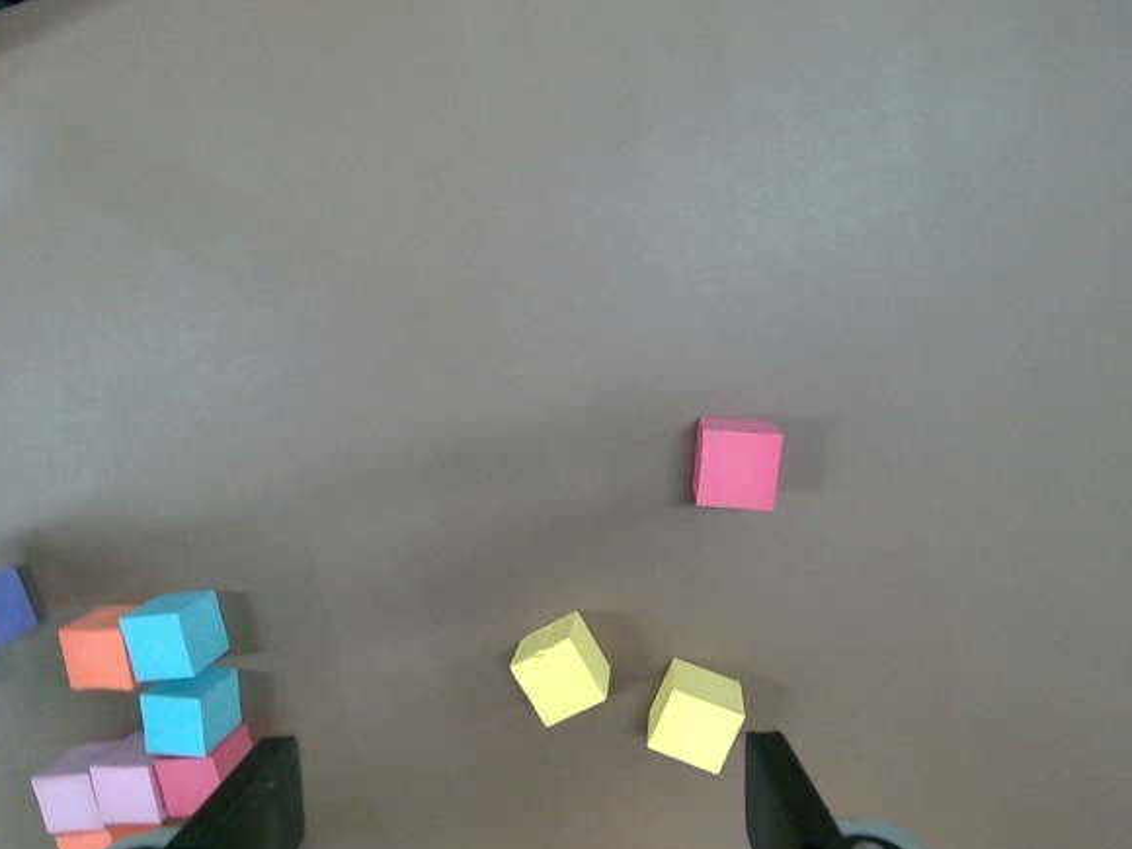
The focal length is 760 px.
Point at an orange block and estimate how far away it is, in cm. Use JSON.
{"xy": [94, 652], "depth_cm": 67.6}
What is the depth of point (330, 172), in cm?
61.8
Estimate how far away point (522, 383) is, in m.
0.636
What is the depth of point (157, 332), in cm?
66.8
